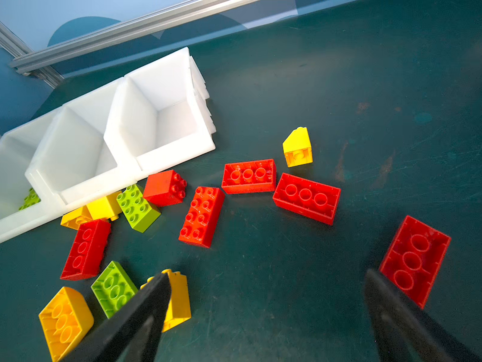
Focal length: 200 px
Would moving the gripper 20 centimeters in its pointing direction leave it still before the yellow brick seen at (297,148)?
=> no
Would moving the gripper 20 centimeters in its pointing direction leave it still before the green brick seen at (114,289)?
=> no
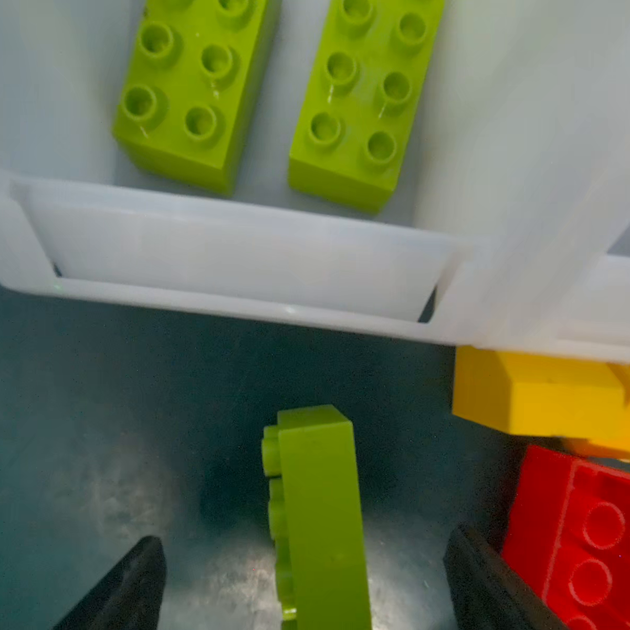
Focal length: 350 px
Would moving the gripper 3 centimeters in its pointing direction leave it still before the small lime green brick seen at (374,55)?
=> yes
